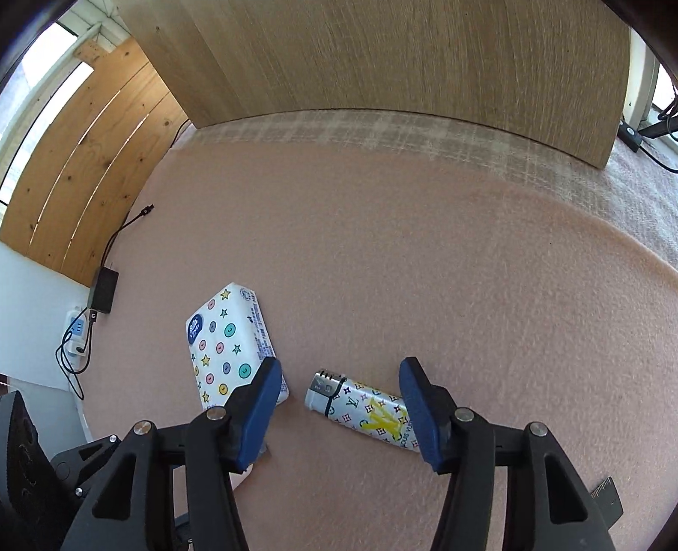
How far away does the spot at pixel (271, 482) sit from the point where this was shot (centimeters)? 12.0
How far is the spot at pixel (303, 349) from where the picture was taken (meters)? 0.144
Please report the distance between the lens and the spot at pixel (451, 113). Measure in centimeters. 15.8
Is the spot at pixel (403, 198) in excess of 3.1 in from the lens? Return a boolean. true
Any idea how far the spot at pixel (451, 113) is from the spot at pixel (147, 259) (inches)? 13.8
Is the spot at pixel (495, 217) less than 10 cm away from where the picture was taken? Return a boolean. false
